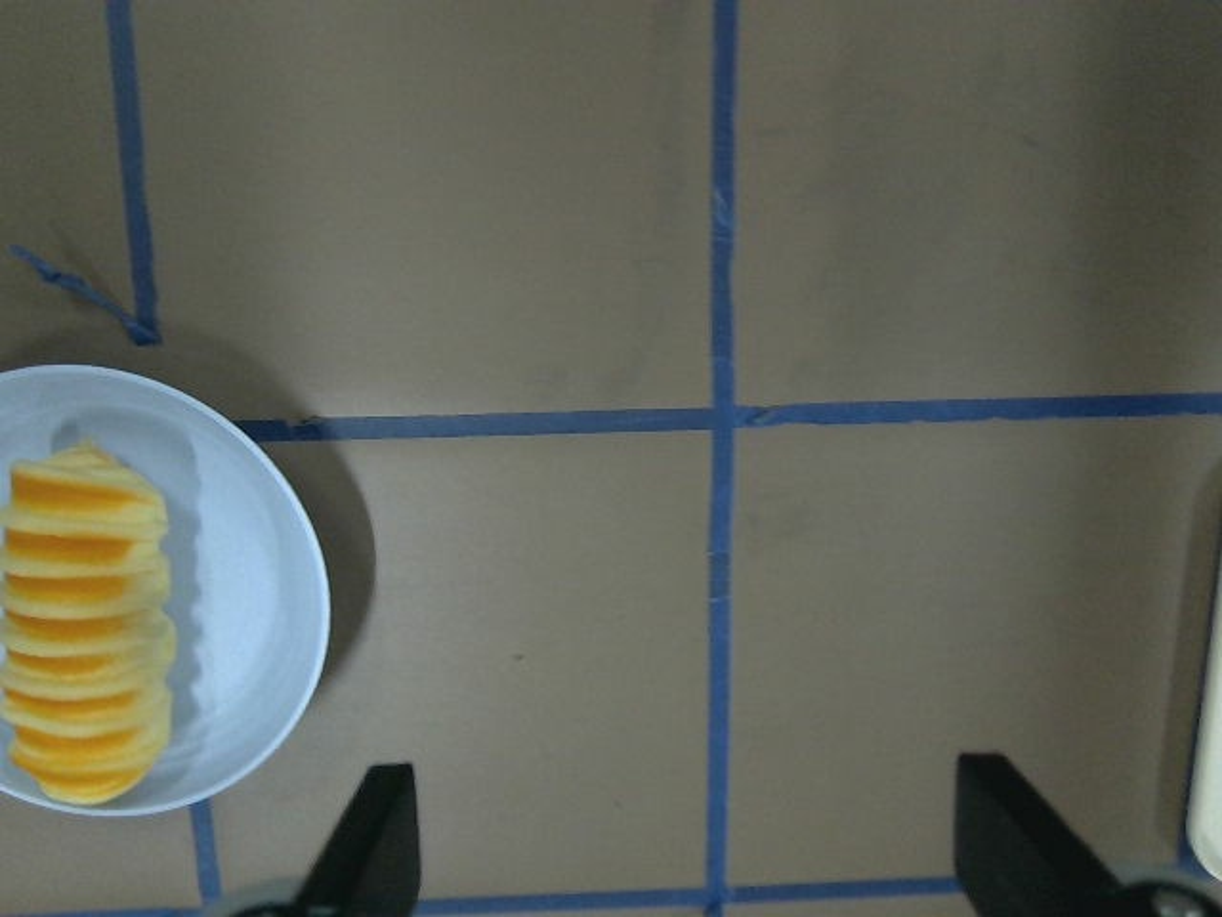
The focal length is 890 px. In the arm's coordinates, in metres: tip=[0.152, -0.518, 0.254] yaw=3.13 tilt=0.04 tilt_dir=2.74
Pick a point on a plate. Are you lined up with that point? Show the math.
Plate: at (249, 606)
Where the gripper would land: (623, 518)
Error right in the picture: about -0.172 m
Error up in the picture: about -0.036 m
Picture right, in the arm's axes = (cos(yaw), sin(yaw)) = (cos(3.13), sin(3.13)) = (-1.000, 0.012)
Picture up, in the arm's axes = (-sin(yaw), cos(yaw)) = (-0.012, -1.000)
Move = error right * picture right + error up * picture up = -0.172 * (-1.000, 0.012) + (-0.036) * (-0.012, -1.000) = (0.172, 0.034) m
Target = tip + move = (0.152, -0.518) + (0.172, 0.034) = (0.324, -0.484) m
Distance to move = sqrt(0.172^2 + 0.034^2) = 0.175 m
Lined up (within 0.02 m)? 0.175 >= 0.02, so no
